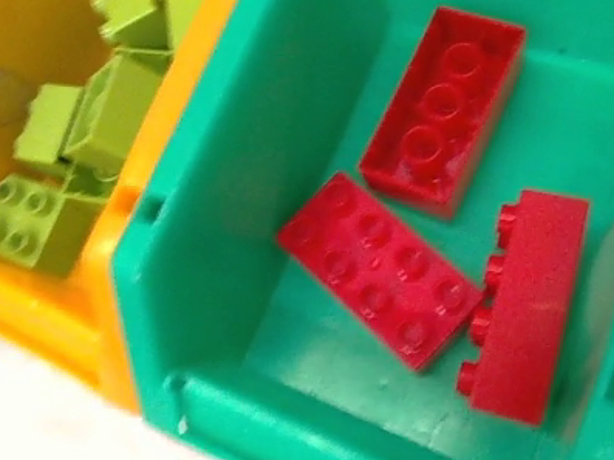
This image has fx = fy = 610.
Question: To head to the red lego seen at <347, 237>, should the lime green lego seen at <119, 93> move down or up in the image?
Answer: down

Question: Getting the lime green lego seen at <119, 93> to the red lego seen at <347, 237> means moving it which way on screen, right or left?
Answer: right

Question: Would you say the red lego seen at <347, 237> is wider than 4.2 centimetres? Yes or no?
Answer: no

